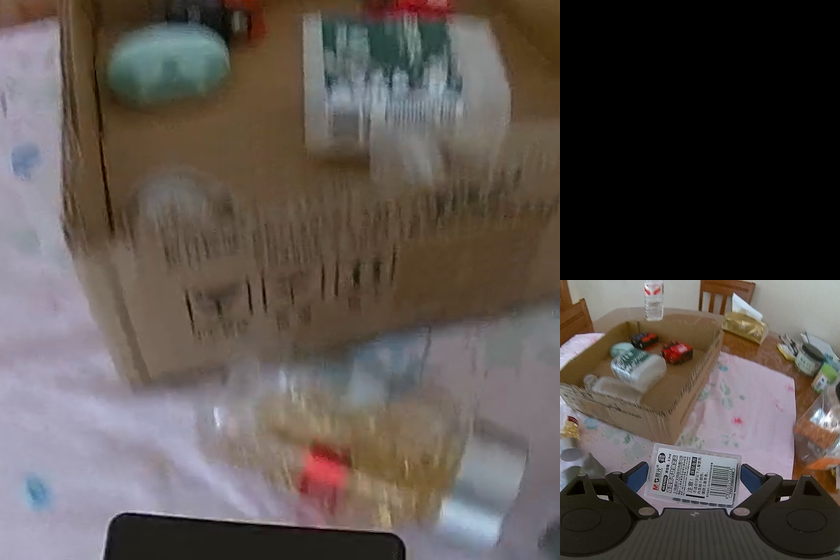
Q: Nearer to camera: the spot at pixel column 105, row 157, or the cardboard box near column 357, row 281?
A: cardboard box near column 357, row 281
Q: does the spot at pixel column 362, row 440 sit further than 20in away from the lens
Return a boolean.
A: False
Q: what depth is the spot at pixel column 359, row 353 at
Answer in inches. No need to be exact. Number only.
A: 10
Q: Please tell me the depth of the spot at pixel column 380, row 292 as seen from the camera. Answer in inches. No need to be exact. Number only.
A: 10
Q: I'd like to know which is nearer the camera: the spot at pixel column 245, row 45 or the spot at pixel column 322, row 468.
A: spot at pixel column 322, row 468
Q: Compute the depth of the spot at pixel column 289, row 555 in camera coordinates. Answer in inches. No need to be exact. Number only.
A: 5
Q: What's the length of the vector from the spot at pixel column 105, row 157 to the cardboard box near column 357, row 281 in inches? No need to be exact. Number only.
A: 6
